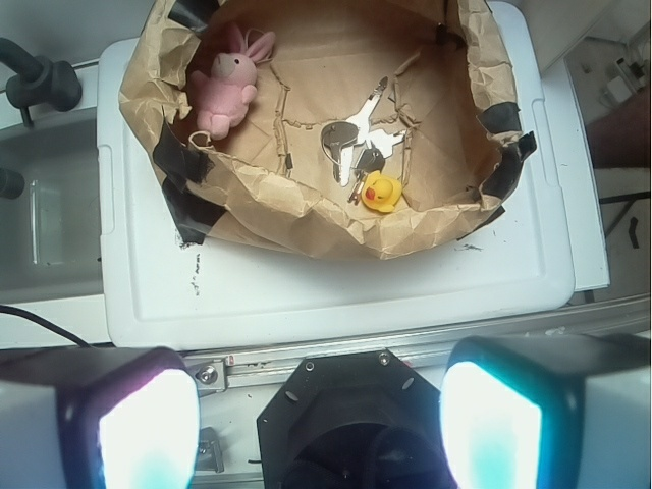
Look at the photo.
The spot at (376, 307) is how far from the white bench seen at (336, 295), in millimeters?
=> 35 millimetres
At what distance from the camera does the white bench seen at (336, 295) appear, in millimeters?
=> 285 millimetres
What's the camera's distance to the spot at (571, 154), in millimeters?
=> 292 millimetres
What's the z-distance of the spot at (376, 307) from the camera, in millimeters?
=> 283 millimetres
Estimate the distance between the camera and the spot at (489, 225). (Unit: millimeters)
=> 287 millimetres
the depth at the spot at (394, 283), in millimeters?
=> 285 millimetres
